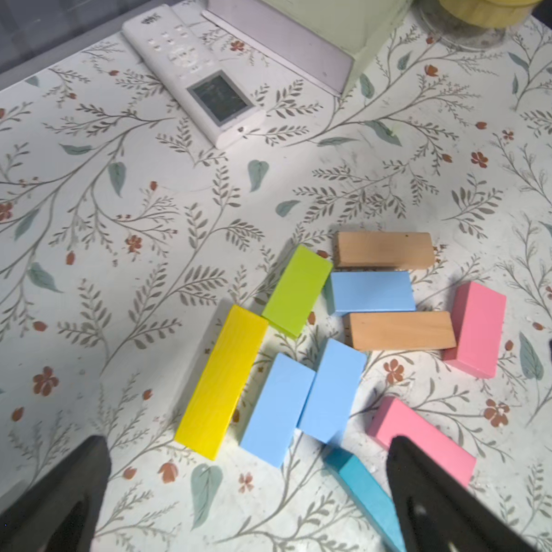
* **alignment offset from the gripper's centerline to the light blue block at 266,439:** 13 mm right; 86 mm down
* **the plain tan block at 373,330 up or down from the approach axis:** Down
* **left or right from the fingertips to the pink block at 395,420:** Right
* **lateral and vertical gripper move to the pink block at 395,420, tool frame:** 98 mm right; 84 mm down
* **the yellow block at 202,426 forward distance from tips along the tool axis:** 71 mm
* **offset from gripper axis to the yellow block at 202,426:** 27 mm left; 79 mm down
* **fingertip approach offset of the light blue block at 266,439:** 67 mm
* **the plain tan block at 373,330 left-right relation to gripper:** Right
